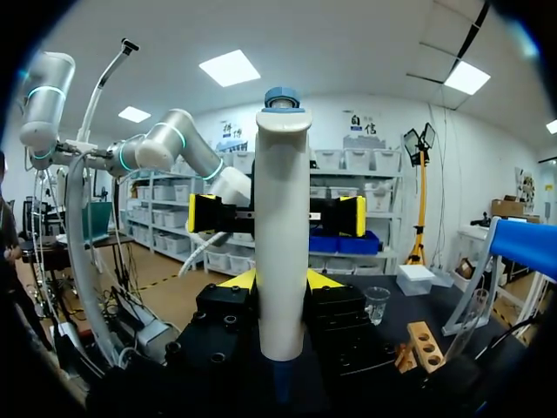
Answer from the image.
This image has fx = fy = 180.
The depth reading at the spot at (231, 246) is 2.48m.
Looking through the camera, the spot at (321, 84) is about 2.11m away.
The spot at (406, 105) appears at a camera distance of 1.96m.
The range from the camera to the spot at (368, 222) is 2.17m.
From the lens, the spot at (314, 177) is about 2.21m away.
